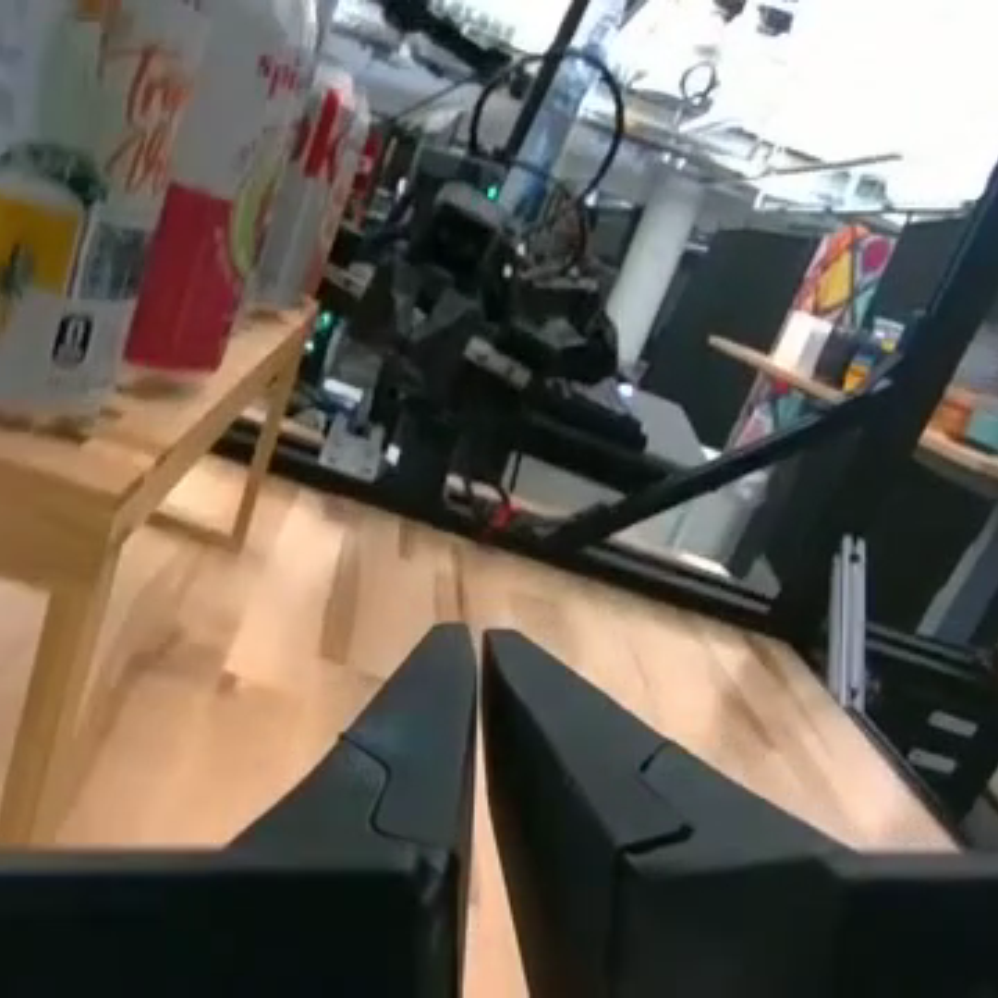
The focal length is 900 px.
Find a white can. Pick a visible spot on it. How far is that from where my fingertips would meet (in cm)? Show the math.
Where the fingertips would meet: at (479, 664), depth ≈ 11.0 cm
White can: at (336, 120), depth ≈ 40.4 cm
Forward = object depth − fingertip depth = 40.4 − 11.0 = 29.4 cm
Right of the fingertips ≈ -3.7 cm
Down from the fingertips ≈ -19.3 cm
Total distance = √(forward² + right² + down²) = √(29.4² + (-3.7)² + (-19.3)²) = 35.4 cm
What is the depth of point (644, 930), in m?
0.055
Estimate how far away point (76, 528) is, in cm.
18.7
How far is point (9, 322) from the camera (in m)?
0.183
